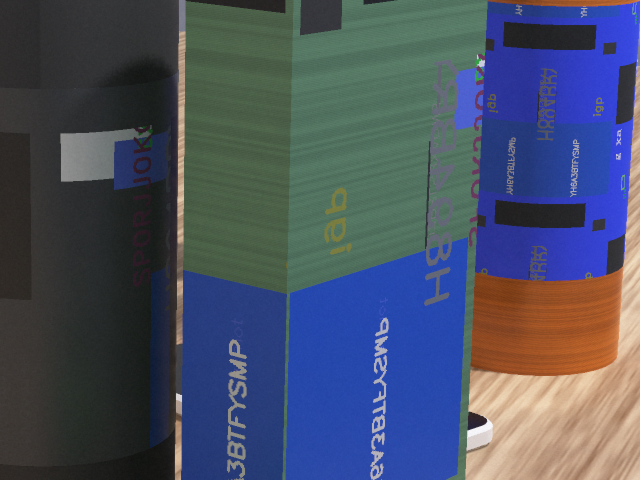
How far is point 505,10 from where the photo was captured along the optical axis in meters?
0.76

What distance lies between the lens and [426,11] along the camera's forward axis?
0.55 meters

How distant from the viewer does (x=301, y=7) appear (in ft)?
1.67

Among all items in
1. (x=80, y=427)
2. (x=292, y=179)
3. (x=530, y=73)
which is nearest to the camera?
(x=292, y=179)

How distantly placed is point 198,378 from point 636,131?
82.5cm

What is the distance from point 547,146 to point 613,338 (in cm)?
9.3

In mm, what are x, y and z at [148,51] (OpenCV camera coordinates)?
(-48, -53, 546)

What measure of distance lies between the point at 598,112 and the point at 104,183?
11.07 inches

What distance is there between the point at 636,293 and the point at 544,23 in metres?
0.20

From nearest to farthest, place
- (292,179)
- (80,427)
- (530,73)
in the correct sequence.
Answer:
(292,179) → (80,427) → (530,73)

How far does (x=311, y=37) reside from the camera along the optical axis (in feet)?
1.68

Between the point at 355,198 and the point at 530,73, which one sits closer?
the point at 355,198

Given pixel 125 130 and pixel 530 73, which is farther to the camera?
pixel 530 73

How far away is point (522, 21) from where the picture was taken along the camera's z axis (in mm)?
754

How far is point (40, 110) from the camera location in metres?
0.53

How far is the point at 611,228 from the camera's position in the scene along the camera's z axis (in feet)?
2.57

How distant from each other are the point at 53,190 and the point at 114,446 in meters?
0.08

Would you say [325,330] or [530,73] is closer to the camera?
[325,330]

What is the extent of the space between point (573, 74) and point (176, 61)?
23.9 cm

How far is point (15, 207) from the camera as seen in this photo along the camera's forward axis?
540mm

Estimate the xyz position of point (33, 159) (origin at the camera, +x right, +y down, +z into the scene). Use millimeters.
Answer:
(-79, -22, 537)

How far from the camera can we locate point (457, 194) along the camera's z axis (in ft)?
1.91

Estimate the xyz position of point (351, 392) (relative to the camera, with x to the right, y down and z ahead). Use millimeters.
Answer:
(9, 44, 556)
